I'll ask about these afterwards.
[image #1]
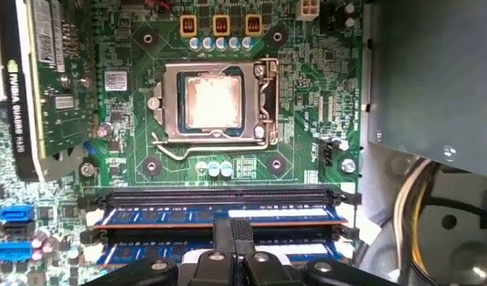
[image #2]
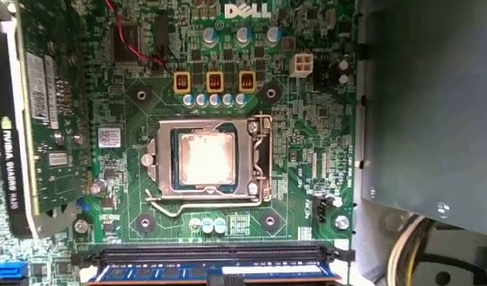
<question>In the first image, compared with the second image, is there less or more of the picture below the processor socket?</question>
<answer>more</answer>
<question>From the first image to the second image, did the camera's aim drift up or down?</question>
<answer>up</answer>
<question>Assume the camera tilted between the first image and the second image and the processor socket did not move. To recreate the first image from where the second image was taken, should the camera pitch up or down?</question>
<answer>down</answer>
